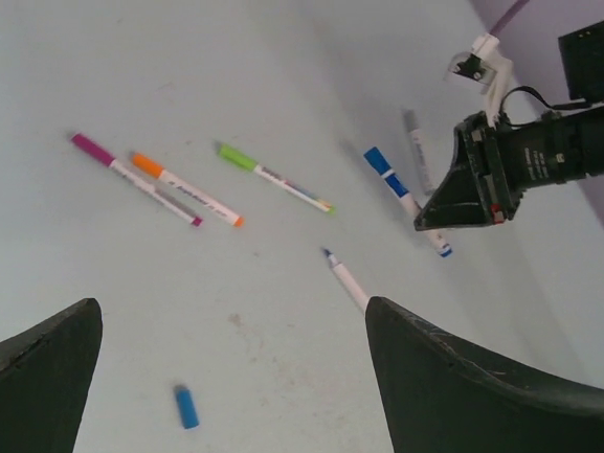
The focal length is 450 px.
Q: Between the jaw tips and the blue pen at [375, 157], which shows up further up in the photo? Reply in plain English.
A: In the photo, the blue pen at [375, 157] appears further up.
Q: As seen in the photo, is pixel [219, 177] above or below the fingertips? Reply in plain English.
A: Pixel [219, 177] appears above the fingertips in the photo.
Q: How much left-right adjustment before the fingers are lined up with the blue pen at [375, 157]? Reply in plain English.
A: Seen from the wrist camera, the blue pen at [375, 157] is offset from the fingertips by 15.1 centimetres right.
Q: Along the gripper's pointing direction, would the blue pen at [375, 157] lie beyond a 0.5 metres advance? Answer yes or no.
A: no
